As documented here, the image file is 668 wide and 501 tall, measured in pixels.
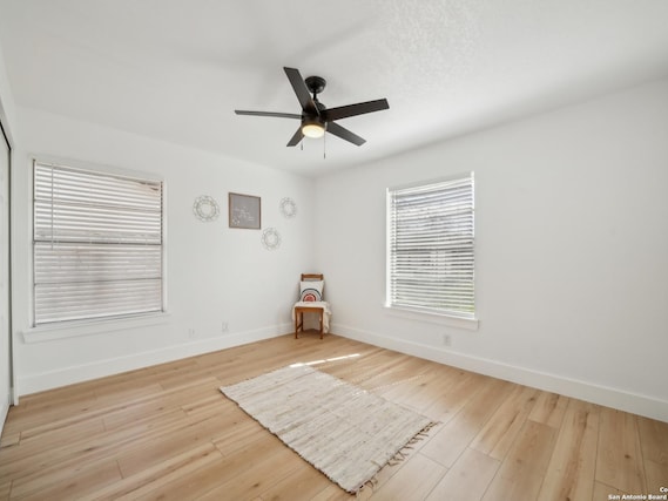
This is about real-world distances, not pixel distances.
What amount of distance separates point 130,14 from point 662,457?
426 cm

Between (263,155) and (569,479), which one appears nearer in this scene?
(569,479)

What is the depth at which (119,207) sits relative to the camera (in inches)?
133

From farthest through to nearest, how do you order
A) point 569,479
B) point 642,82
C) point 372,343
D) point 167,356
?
point 372,343, point 167,356, point 642,82, point 569,479

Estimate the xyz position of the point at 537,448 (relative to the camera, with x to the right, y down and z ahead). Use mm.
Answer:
(1368, 1338, 2020)

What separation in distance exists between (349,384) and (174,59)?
314 centimetres

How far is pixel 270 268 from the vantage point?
4720 mm

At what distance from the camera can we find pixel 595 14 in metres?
1.73

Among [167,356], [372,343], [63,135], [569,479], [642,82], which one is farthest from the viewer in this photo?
[372,343]

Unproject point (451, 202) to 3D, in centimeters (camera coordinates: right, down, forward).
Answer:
(141, -58, 361)

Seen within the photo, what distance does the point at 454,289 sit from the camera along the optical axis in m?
3.56

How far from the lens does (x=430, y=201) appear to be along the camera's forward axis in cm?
381

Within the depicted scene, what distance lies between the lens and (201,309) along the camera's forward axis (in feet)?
12.9

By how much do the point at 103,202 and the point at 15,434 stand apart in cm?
219

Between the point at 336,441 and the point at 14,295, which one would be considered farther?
the point at 14,295

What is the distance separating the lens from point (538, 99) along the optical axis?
264 cm

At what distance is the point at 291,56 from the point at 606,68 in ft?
7.60

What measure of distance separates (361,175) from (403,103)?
185 cm

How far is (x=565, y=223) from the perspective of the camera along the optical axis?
2.77m

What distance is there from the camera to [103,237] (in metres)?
3.26

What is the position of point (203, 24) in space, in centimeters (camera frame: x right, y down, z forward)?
(-79, -137, 182)

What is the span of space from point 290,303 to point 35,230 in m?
3.20

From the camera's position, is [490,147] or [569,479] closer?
[569,479]
